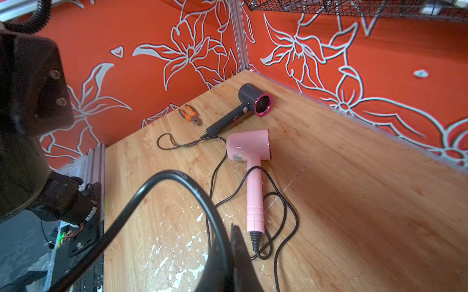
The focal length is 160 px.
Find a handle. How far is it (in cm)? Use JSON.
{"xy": [215, 129], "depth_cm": 53.1}
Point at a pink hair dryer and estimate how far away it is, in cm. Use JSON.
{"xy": [247, 145], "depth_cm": 41.0}
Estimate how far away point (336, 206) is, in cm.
33.3
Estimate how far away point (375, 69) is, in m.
0.389
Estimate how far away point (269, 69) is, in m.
0.713
